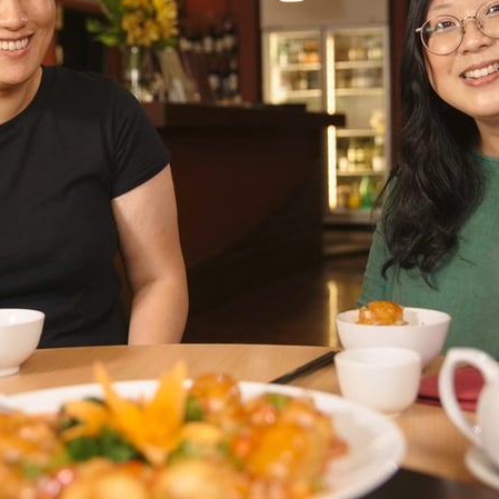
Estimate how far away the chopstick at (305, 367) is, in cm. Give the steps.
Edge pixels: (271, 383), (337, 352)
Real span ≈ 8.6 cm
Apparent span = √((337 - 271)² + (383 - 352)²) = 73 px
Focal length ≈ 1100 px
Distance from the camera = focal length · real span / apparent span = 1100 · 8.6 / 73 = 129.6 cm
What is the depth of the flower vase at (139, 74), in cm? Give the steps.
Edge pixels: (138, 46), (139, 100)
Real span ≈ 27.6 cm
Apparent span = √((139 - 138)² + (100 - 46)²) = 54 px
Distance from the camera = focal length · real span / apparent span = 1100 · 27.6 / 54 = 562.2 cm
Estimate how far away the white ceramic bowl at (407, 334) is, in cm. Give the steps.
Edge pixels: (335, 318), (446, 340)
Real span ≈ 12.4 cm
Apparent span = √((446 - 335)² + (340 - 318)²) = 113 px
Distance from the camera = focal length · real span / apparent span = 1100 · 12.4 / 113 = 120.7 cm
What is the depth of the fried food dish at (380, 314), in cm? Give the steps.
Edge pixels: (358, 312), (404, 312)
Real span ≈ 5.2 cm
Apparent span = 404 - 358 = 46 px
Distance from the camera = focal length · real span / apparent span = 1100 · 5.2 / 46 = 124.3 cm
